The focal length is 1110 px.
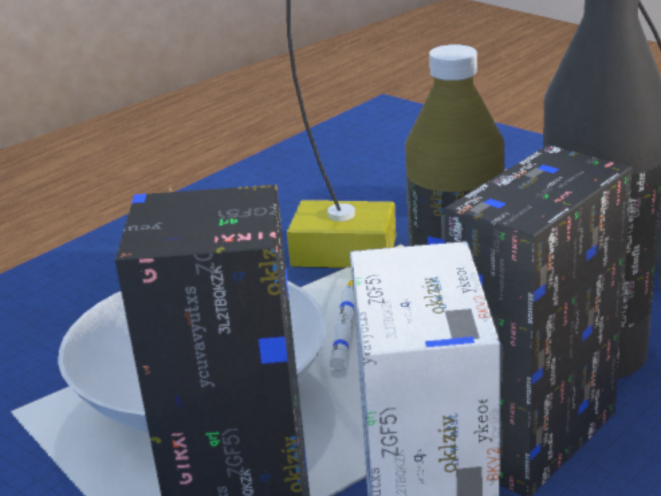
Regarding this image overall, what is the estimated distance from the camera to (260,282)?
50.0 cm

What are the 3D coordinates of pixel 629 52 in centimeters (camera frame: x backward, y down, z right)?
(-63.9, -11.4, 17.4)

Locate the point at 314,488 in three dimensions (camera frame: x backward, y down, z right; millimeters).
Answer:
(-658, 143, -10)

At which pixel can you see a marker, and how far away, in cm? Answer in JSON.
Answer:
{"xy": [343, 329], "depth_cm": 79.0}

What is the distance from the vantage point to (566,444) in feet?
2.150

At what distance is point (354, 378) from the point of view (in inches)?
29.70

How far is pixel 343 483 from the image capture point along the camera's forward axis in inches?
25.97

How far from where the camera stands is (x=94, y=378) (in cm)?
73.6

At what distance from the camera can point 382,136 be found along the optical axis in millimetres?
1130

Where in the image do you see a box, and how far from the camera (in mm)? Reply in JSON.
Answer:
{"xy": [429, 425], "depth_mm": 510}

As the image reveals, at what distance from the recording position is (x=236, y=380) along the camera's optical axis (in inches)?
20.66

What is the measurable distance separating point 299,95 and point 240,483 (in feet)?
1.186

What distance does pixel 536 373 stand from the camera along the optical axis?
59.9cm
